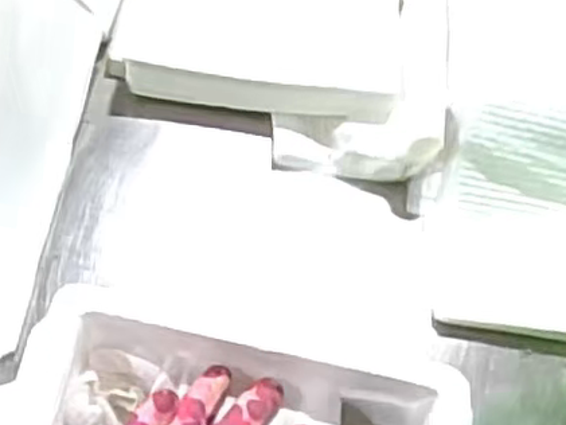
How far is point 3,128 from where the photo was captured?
583mm

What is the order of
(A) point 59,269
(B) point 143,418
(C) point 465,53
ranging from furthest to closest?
1. (C) point 465,53
2. (A) point 59,269
3. (B) point 143,418

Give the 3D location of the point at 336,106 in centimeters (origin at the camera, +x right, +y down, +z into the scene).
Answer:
(4.1, -8.1, 65.0)

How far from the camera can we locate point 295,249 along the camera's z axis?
2.026 ft

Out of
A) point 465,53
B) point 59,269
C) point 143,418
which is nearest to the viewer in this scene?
point 143,418

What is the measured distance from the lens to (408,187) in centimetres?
64.0

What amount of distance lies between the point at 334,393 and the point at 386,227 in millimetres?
191

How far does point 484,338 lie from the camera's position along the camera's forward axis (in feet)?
1.97

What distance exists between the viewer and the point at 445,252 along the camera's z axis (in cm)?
62.5

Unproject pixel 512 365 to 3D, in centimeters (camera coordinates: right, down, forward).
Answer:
(16.0, 10.7, 59.1)

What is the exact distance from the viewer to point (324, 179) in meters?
0.64

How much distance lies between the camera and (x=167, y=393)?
44.5 centimetres

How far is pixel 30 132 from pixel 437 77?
29.9cm

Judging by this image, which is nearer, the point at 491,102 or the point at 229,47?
the point at 491,102

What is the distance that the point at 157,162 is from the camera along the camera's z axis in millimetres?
629

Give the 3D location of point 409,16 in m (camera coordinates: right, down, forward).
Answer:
(0.098, -0.153, 0.665)

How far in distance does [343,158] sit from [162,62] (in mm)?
159

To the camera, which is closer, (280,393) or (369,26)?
(280,393)

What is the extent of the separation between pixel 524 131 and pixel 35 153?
1.154 ft

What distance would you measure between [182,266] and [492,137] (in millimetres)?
241

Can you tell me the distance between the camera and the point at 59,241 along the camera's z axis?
58.3cm

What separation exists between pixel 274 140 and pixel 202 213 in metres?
0.08
